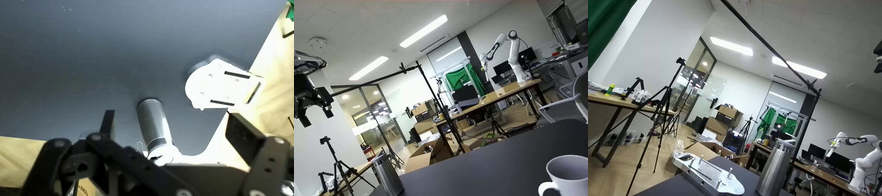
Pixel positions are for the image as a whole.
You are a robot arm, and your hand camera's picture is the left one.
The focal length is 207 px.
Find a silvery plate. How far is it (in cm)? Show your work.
Pixel: (213, 87)
Endpoints: (212, 108), (233, 64)
Size in the image = sqrt((233 - 212)**2 + (108 - 64)**2) = 49 px
Real size ~ 16.8 cm
Depth = focal length * real size / size in the image = 207 * 16.8 / 49 = 71.0 cm
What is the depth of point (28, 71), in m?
0.634
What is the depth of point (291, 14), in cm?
132.9
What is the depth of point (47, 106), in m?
0.704
